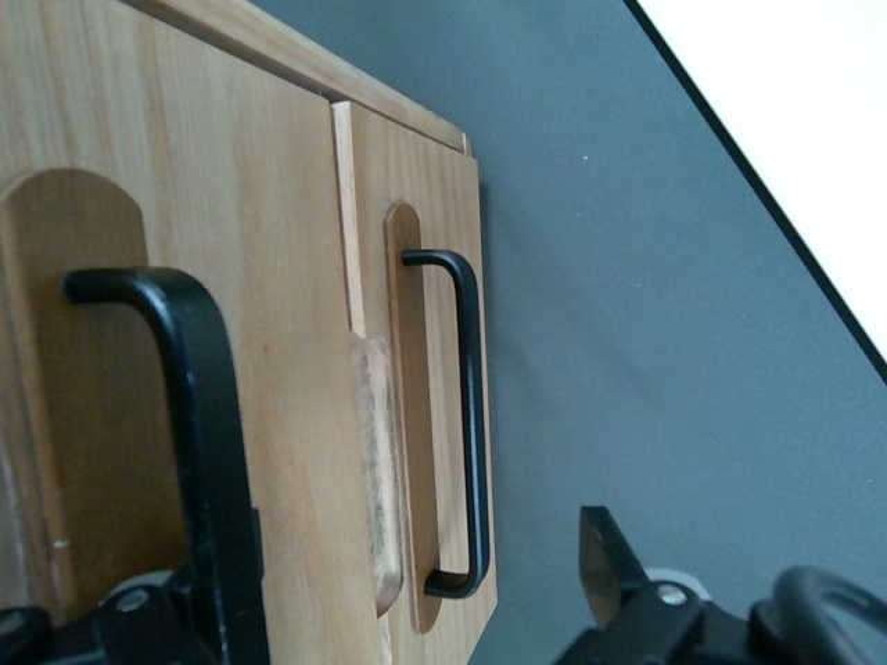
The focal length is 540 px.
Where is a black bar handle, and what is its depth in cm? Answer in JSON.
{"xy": [180, 311], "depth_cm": 10.5}
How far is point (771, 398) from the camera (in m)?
0.314
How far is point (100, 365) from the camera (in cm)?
11.7
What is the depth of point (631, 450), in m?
0.351
